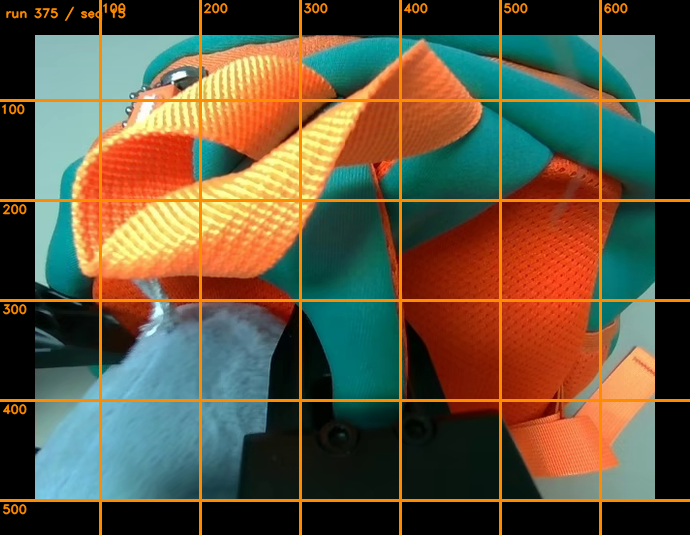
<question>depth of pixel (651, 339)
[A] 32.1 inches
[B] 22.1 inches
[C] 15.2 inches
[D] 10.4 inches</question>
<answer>D</answer>
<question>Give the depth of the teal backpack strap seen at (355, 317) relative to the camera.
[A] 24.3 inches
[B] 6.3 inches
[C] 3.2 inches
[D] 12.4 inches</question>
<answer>C</answer>
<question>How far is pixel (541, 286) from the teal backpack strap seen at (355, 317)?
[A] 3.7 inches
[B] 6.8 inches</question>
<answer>A</answer>
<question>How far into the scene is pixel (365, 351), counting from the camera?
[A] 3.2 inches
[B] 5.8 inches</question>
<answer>A</answer>
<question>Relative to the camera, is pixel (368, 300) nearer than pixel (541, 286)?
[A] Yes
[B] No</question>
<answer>A</answer>
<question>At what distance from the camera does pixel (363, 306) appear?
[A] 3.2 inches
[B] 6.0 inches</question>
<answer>A</answer>
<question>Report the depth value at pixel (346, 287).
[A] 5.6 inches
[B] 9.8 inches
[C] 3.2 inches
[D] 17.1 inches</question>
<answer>C</answer>
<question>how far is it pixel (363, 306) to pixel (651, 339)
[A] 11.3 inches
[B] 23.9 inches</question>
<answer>A</answer>
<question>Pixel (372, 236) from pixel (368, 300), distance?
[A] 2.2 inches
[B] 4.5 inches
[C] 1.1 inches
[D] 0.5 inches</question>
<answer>D</answer>
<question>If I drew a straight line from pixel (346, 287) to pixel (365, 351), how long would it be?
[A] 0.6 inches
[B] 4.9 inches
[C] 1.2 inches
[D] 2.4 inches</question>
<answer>A</answer>
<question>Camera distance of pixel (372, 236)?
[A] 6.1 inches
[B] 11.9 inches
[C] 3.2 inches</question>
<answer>C</answer>
